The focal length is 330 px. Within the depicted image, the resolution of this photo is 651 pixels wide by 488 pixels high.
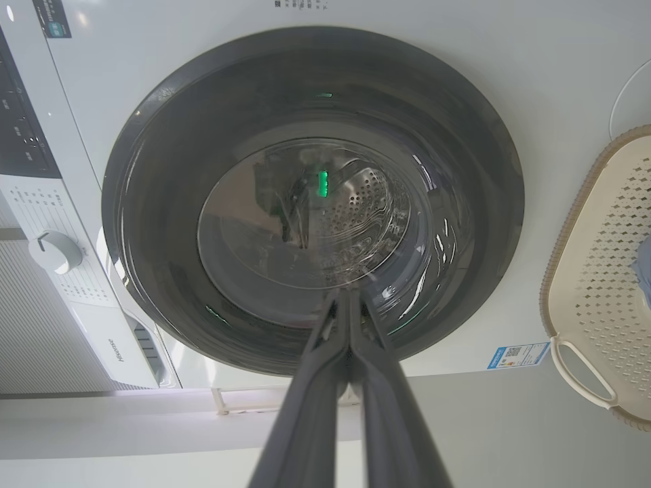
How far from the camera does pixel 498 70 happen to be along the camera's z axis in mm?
314

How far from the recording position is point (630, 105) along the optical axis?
337 mm

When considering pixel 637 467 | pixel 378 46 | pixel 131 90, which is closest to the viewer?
pixel 378 46

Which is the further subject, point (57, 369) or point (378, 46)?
point (57, 369)

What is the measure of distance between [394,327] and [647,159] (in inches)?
14.11

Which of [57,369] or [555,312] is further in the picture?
[57,369]

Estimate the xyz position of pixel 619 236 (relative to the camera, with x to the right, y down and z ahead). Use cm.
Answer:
(37.2, -0.9, 39.9)

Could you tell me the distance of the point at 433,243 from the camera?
414mm

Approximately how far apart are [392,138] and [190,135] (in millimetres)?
187

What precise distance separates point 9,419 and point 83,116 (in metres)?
2.099

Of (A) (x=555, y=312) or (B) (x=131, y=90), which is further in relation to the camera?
(A) (x=555, y=312)

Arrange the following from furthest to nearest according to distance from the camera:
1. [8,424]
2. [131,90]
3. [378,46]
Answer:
[8,424] > [131,90] > [378,46]

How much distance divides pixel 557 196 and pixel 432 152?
0.647 ft

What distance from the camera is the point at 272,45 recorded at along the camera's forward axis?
253mm

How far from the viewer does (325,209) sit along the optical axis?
0.427 m

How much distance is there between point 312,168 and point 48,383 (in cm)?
211.0

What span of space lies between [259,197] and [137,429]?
177.4cm

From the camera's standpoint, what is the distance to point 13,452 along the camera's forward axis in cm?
145.7

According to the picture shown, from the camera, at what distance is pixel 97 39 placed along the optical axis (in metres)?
0.287

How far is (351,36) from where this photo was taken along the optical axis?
0.833ft

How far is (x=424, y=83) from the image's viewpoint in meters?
0.274

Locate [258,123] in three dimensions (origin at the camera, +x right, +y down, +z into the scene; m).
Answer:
(-0.061, -0.109, 0.306)

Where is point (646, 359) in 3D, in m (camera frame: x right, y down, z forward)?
(0.391, 0.141, 0.377)
